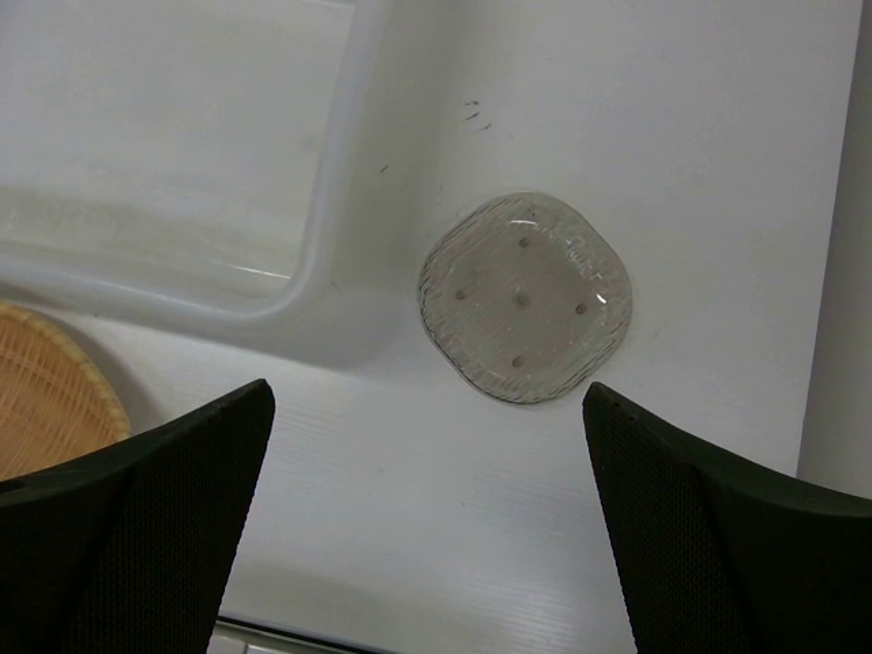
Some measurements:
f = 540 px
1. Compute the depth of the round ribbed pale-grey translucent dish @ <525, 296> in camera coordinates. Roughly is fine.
40 cm
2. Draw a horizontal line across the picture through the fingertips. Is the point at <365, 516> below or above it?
Below
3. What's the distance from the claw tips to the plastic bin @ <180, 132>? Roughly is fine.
37 cm
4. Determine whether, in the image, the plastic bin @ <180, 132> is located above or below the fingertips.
Above
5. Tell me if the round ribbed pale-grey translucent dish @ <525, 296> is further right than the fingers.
Yes
